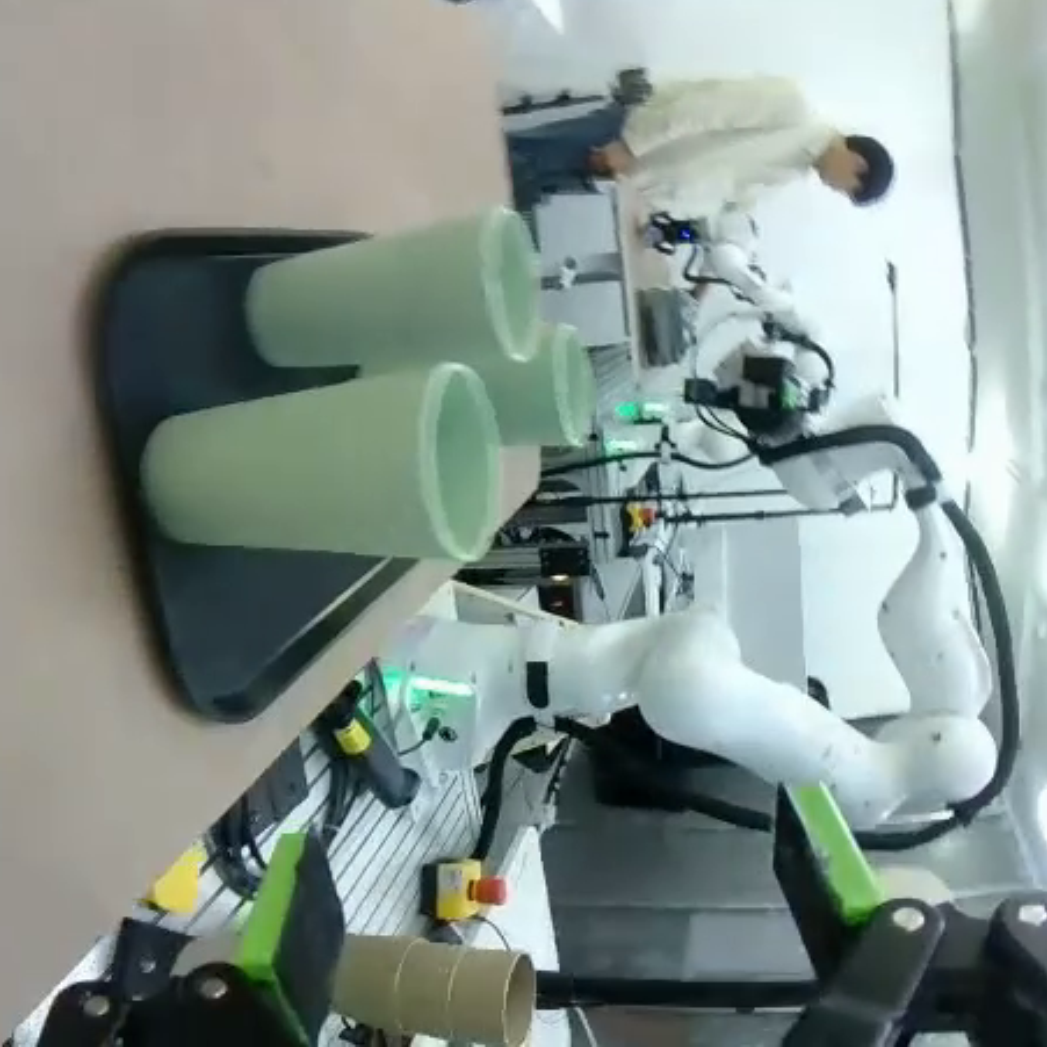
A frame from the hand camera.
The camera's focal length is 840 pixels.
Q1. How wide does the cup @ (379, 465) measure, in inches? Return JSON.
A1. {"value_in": 2.7}

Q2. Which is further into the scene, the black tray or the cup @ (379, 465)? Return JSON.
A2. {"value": "black tray"}

